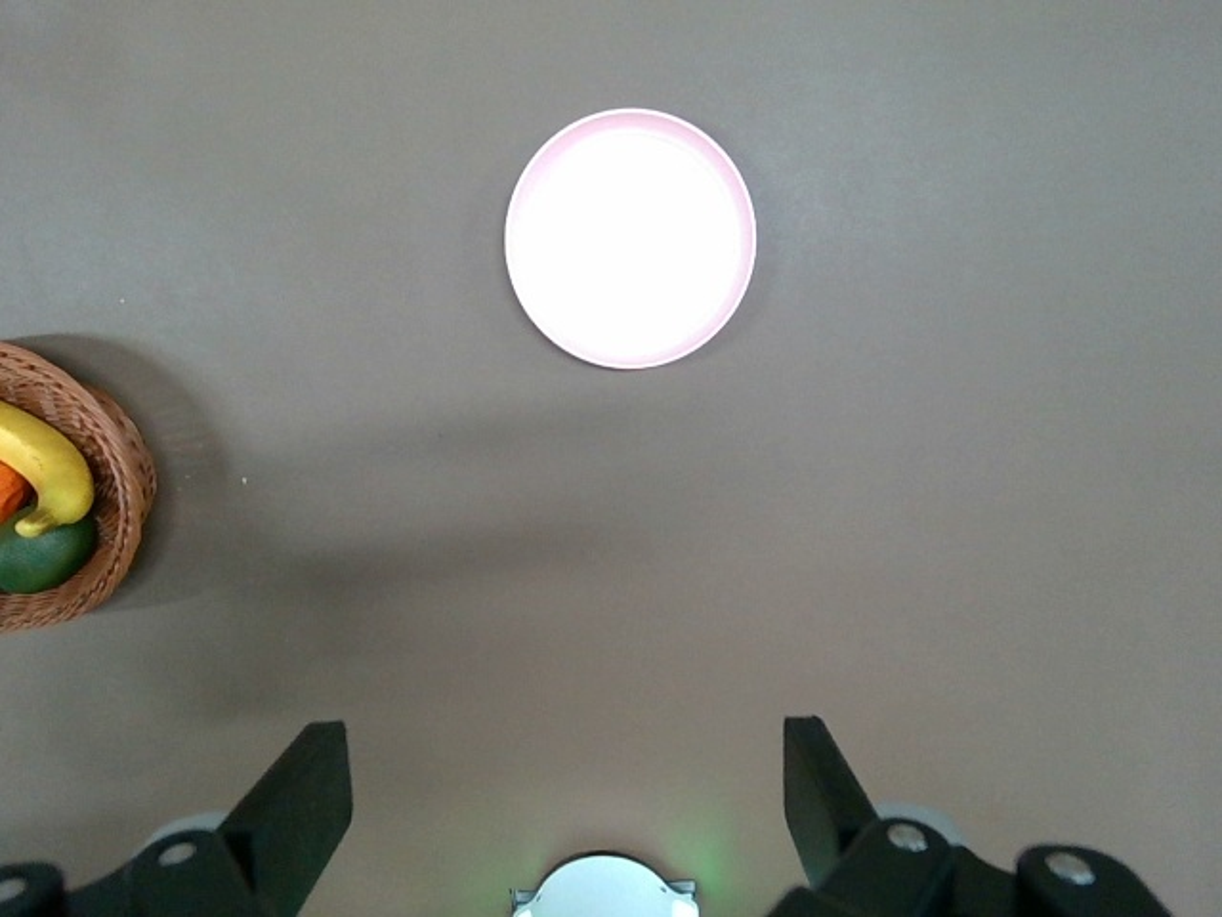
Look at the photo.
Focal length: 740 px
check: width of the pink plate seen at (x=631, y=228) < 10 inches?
yes
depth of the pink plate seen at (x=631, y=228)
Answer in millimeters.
About 587 millimeters.
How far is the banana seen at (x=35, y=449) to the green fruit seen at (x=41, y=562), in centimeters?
About 10.4 centimeters, straight-line.
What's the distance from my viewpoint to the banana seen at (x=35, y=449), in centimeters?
55.7 centimeters.
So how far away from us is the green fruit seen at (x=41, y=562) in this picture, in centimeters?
Close to 59.8 centimeters.
